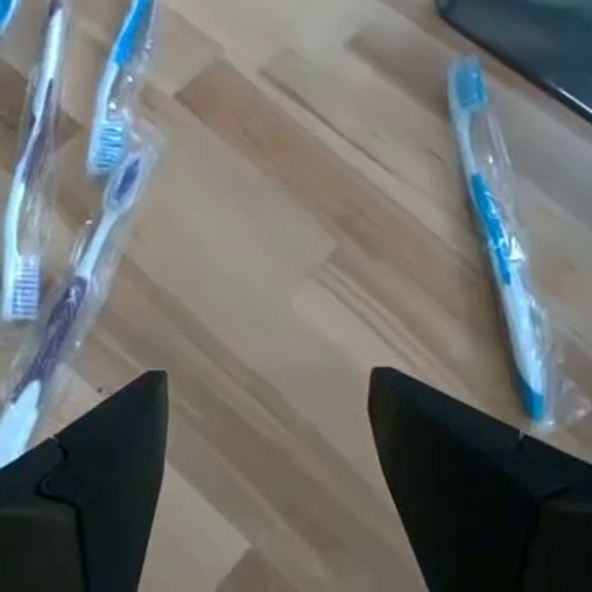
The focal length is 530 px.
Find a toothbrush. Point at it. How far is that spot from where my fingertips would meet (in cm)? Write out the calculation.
Where the fingertips would meet: at (278, 384), depth ≈ 10.9 cm
Toothbrush: at (467, 91), depth ≈ 27.3 cm
Ahead = object depth − fingertip depth = 27.3 − 10.9 = 16.4 cm
Right of the fingertips ≈ 11.4 cm
Down from the fingertips ≈ -12.3 cm
Straight-line distance = √(ahead² + right² + down²) = √(16.4² + 11.4² + (-12.3)²) = 23.5 cm
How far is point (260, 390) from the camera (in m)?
0.227
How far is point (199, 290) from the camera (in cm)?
24.1
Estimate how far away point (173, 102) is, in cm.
27.6
